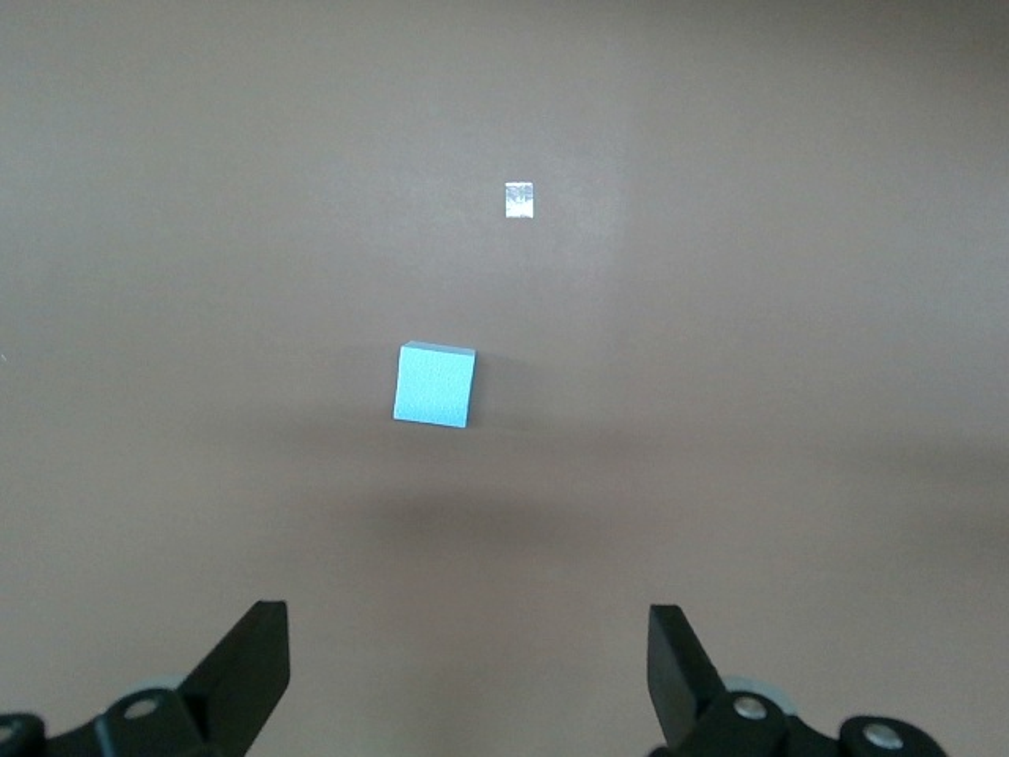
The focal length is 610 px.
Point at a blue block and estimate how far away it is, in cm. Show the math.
Position in the image: (435, 371)
Endpoints: (429, 423), (439, 345)
Size in the image = √((439 - 429)² + (423 - 345)²) = 79 px
Real size ≈ 6.5 cm
Depth = focal length × real size / size in the image = 610 × 6.5 / 79 = 50.2 cm
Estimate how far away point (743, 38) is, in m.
0.52
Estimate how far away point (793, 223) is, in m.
0.55
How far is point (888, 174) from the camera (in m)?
0.54
